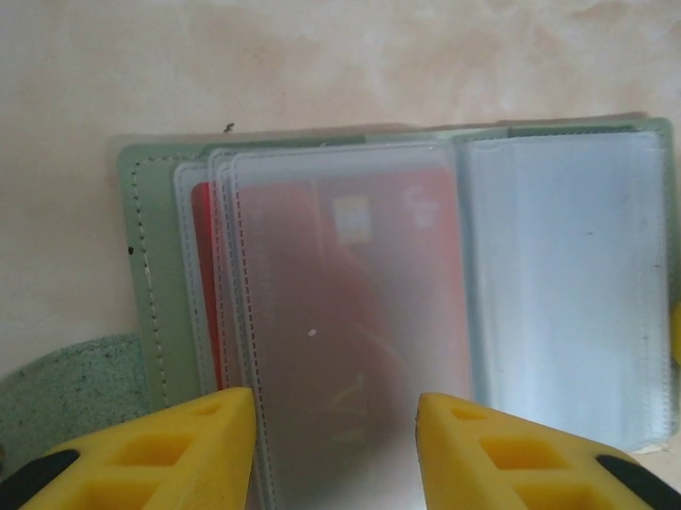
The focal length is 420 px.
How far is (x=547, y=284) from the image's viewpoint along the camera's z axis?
0.12 metres

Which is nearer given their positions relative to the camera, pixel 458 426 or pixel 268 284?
pixel 458 426

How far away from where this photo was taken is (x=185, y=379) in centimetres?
9.5

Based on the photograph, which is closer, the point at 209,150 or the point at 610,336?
the point at 209,150

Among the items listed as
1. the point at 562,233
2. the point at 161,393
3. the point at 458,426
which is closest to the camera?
the point at 458,426

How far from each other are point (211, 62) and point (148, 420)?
0.08m

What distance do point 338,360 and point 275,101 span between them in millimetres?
65

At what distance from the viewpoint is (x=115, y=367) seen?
0.09 meters

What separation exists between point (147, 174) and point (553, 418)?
0.13 metres

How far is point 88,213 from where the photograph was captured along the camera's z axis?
0.303 feet

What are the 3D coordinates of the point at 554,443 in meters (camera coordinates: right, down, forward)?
(0.036, 0.030, 0.068)

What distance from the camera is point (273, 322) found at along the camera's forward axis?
0.312 feet

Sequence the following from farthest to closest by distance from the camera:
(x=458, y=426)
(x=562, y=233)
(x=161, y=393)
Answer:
(x=562, y=233) → (x=161, y=393) → (x=458, y=426)

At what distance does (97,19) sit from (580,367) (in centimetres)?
15.3

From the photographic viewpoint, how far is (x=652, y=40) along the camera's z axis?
0.13 metres

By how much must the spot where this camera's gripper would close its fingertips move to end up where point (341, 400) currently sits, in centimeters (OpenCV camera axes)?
(0.1, 0.0, 0.7)

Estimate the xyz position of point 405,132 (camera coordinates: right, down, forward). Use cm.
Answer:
(1.9, -3.4, 11.2)

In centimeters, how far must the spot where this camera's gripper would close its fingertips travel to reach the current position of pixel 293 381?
1.2

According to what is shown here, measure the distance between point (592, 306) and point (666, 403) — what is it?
45 millimetres

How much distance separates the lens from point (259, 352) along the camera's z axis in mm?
95

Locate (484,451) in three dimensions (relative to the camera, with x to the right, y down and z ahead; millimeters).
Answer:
(24, 31, 67)

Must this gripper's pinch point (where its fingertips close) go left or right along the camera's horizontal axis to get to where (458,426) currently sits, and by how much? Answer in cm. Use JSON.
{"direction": "right", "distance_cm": 2.1}

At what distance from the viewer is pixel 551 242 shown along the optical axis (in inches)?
4.58

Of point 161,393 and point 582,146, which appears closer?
point 161,393

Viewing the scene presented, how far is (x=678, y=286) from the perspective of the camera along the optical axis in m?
0.13

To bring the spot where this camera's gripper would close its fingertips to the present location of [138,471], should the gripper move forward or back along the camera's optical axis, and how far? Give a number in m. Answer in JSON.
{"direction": "back", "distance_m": 0.034}

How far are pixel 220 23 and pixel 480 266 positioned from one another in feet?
0.29
